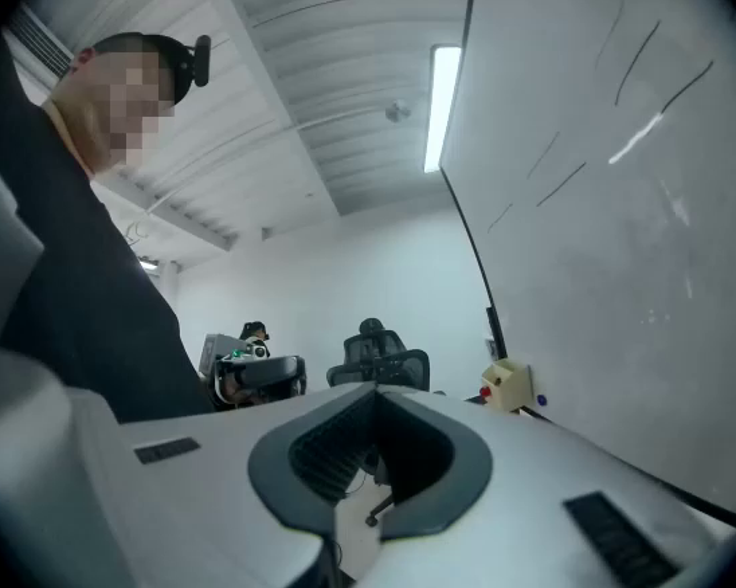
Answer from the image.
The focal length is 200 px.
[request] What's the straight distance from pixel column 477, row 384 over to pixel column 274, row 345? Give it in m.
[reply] 2.56 m
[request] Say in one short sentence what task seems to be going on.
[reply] The task isn't clear, but it may involve the marked whiteboard beside the gripper.
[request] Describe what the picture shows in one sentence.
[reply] A gripper's dark, curved fingers are in the foreground of a white room, with a person in dark clothes and headgear on the left, an office chair and some equipment in the background, and a whiteboard with dark marks on the right.
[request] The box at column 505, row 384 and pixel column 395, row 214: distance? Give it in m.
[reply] 2.52 m
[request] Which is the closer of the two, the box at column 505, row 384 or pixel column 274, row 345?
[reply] the box at column 505, row 384
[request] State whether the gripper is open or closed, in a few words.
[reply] Fingertips together, so it looks closed.
